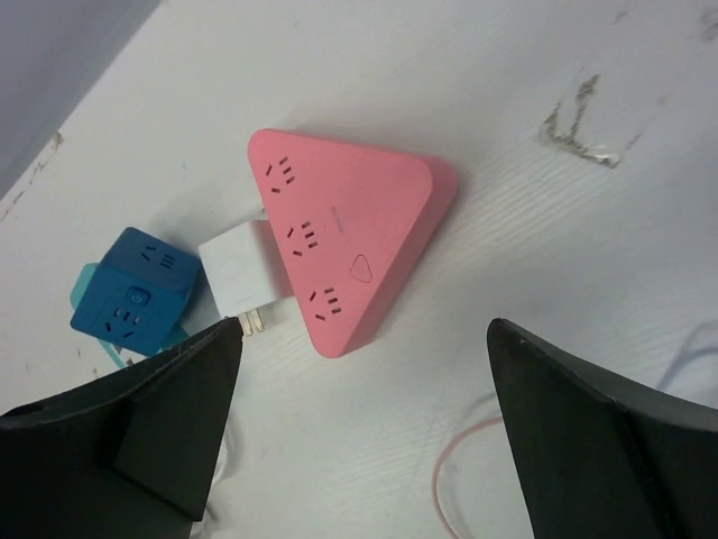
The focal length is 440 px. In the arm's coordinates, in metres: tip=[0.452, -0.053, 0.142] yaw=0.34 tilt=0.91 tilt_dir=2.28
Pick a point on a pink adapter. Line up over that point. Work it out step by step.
Pink adapter: pixel (355, 210)
Going straight down, the gripper lands at: (456, 296)
Gap right in the image ≈ -0.045 m
Gap up in the image ≈ 0.049 m
Image right, in the arm's axes = (cos(yaw), sin(yaw)) = (cos(0.34), sin(0.34)) = (0.943, 0.333)
Image up, in the arm's axes = (-sin(yaw), cos(yaw)) = (-0.333, 0.943)
Move = gap right * image right + gap up * image up = -0.045 * (0.943, 0.333) + 0.049 * (-0.333, 0.943) = (-0.059, 0.031) m
New position = tip + move = (0.452, -0.053) + (-0.059, 0.031) = (0.393, -0.022) m
Distance to move = sqrt((-0.059)^2 + 0.031^2) = 0.067 m
Lined up before moving (within 0.02 m)? 0.067 >= 0.02, so no
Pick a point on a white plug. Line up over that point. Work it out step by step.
White plug: pixel (242, 264)
Going straight down, the gripper lands at: (456, 296)
Gap right in the image ≈ -0.133 m
Gap up in the image ≈ 0.019 m
Image right, in the arm's axes = (cos(yaw), sin(yaw)) = (cos(0.34), sin(0.34)) = (0.943, 0.333)
Image up, in the arm's axes = (-sin(yaw), cos(yaw)) = (-0.333, 0.943)
Move = gap right * image right + gap up * image up = -0.133 * (0.943, 0.333) + 0.019 * (-0.333, 0.943) = (-0.132, -0.026) m
New position = tip + move = (0.452, -0.053) + (-0.132, -0.026) = (0.320, -0.079) m
Distance to move = sqrt((-0.132)^2 + (-0.026)^2) = 0.135 m
Lined up before moving (within 0.02 m)? 0.135 >= 0.02, so no
